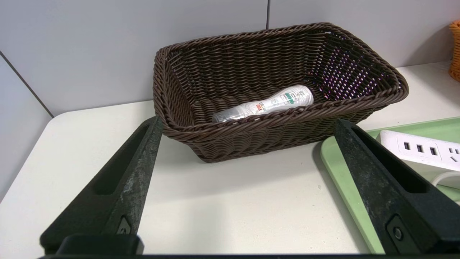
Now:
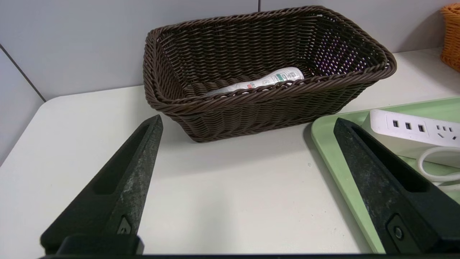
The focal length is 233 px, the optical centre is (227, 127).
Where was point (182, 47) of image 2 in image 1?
[190, 65]
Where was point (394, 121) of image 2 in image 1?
[405, 143]
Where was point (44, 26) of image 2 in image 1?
[53, 46]
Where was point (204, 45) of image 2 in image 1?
[212, 62]
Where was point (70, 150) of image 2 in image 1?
[79, 169]
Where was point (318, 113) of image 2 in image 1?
[328, 133]
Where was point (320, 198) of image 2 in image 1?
[332, 223]
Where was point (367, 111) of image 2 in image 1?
[377, 131]
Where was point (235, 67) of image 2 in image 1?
[242, 83]
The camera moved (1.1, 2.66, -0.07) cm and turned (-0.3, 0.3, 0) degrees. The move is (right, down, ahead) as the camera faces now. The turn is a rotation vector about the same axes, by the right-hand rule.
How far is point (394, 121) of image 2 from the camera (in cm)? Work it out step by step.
Same point in image 1: (405, 143)
Lens distortion: small
With the camera's turn undone = (405, 143) rotated by (0.3, -0.3, 0) degrees = (403, 142)
Parallax in y = 142 - 121 = 21 px
Pixels from centre = 142 - 127 = 15 px
Depth = (focal length * move down - pixels from centre * move ahead) / parallax = (233 * 2.66 - 15 * (-0.07)) / 21 = (619.78 - (-1.05)) / 21 = 620.83 / 21 = 29.6 cm
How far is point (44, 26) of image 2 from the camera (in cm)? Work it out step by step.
Same point in image 1: (53, 46)
Lens distortion: small
With the camera's turn undone = (53, 46) rotated by (0.3, -0.3, 0) degrees = (51, 44)
Parallax in y = 44 - 26 = 18 px
Pixels from centre = 44 - 127 = -83 px
Depth = (focal length * move down - pixels from centre * move ahead) / parallax = (233 * 2.66 - (-83) * (-0.07)) / 18 = (619.78 - 5.81) / 18 = 613.97 / 18 = 34.1 cm
